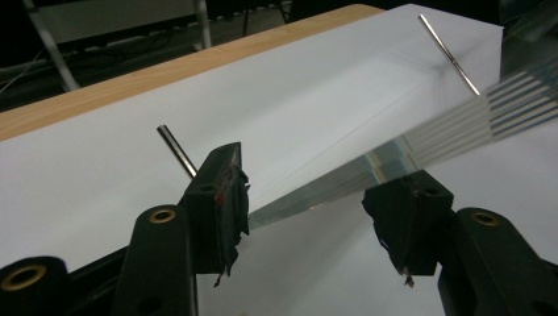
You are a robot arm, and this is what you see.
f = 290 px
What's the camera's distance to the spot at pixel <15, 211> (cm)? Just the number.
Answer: 17.5
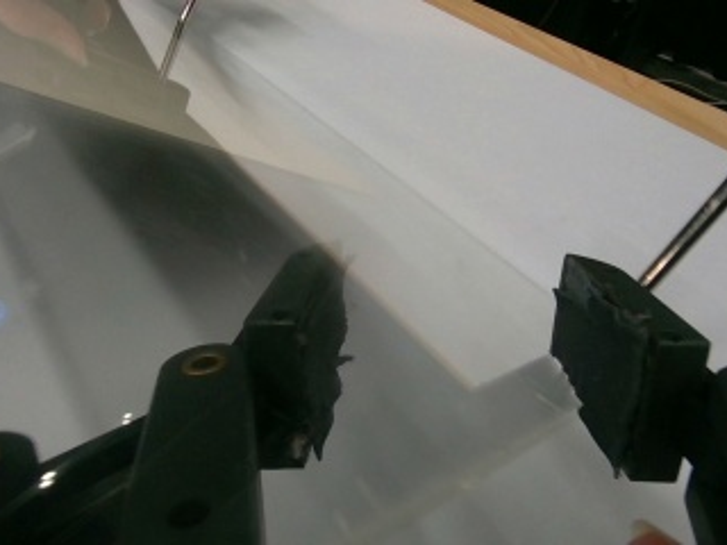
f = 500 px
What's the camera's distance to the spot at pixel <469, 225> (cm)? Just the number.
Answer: 20.6
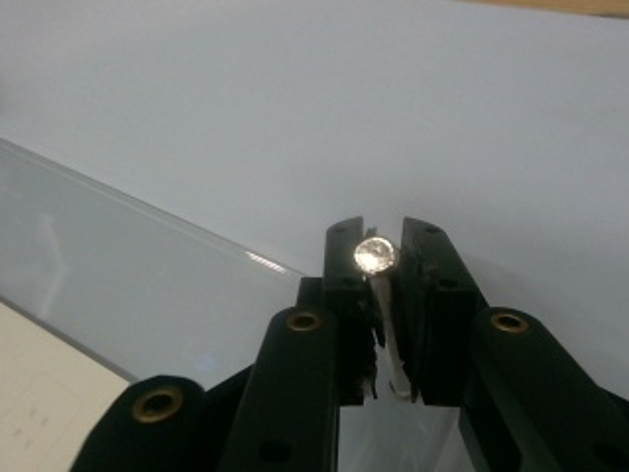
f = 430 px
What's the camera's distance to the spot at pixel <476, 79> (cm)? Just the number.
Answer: 17.2
